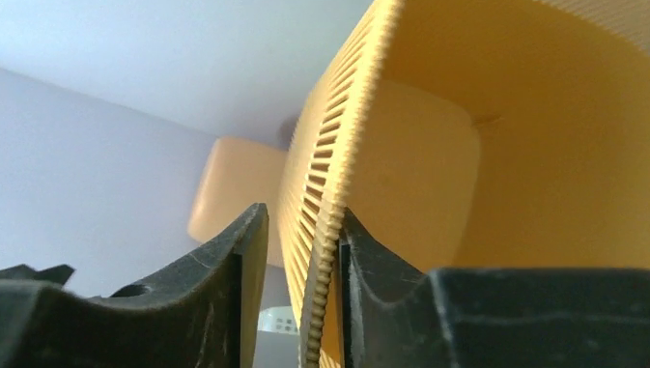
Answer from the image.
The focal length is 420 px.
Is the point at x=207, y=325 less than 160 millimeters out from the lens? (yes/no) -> Yes.
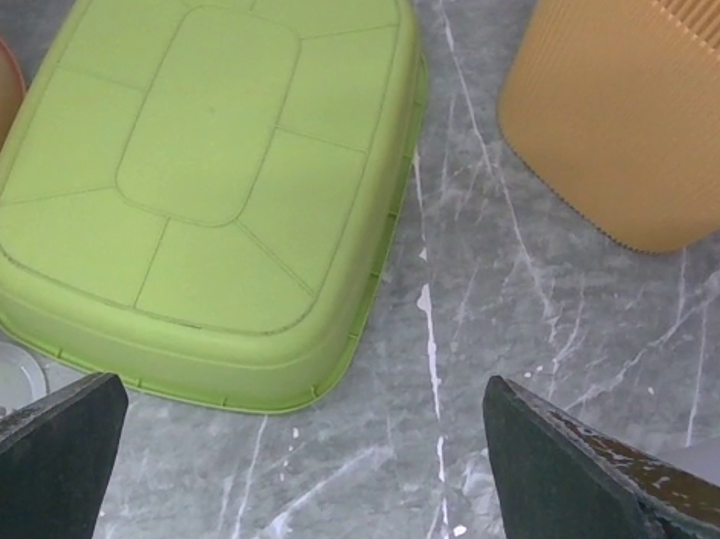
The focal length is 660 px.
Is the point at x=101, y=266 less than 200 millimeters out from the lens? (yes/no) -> No.
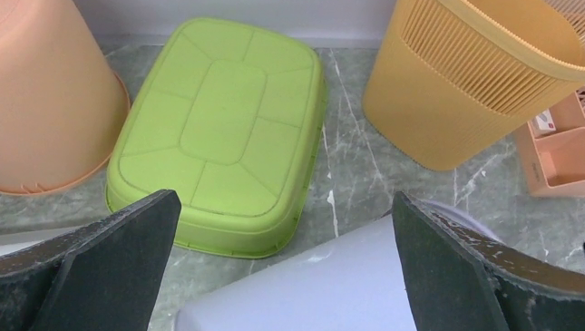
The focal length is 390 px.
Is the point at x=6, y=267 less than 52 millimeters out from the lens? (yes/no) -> No.
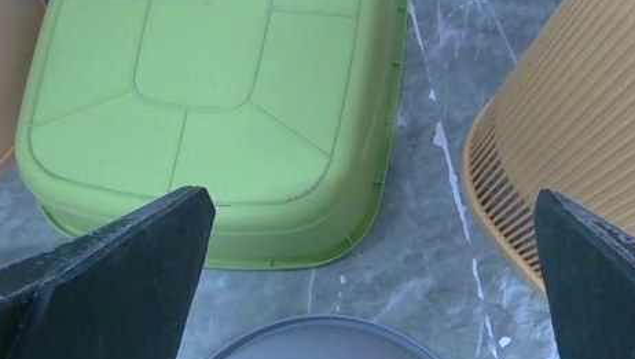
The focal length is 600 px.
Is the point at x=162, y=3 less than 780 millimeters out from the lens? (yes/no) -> Yes.
